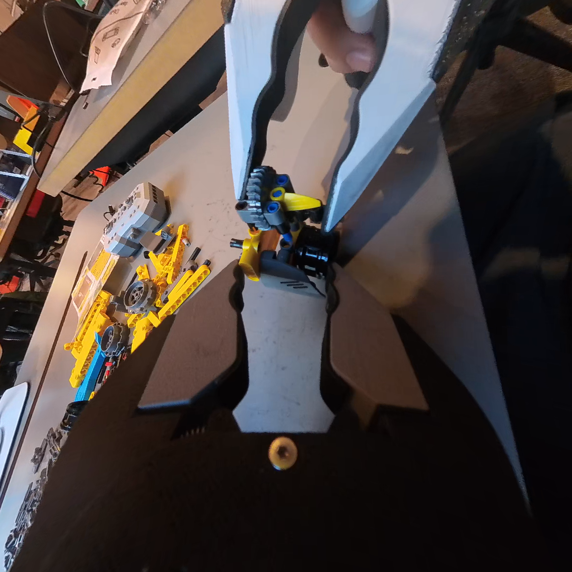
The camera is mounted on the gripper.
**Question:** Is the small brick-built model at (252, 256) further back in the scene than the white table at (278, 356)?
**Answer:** No

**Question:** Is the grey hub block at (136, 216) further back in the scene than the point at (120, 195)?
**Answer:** No

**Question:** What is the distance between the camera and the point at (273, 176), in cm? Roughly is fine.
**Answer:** It's roughly 11 centimeters from the lens.

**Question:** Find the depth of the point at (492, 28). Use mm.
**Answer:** Somewhere near 597 millimeters.

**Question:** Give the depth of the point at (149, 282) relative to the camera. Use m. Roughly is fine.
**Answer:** It's roughly 0.26 meters from the lens.

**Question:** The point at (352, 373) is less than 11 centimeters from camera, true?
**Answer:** Yes

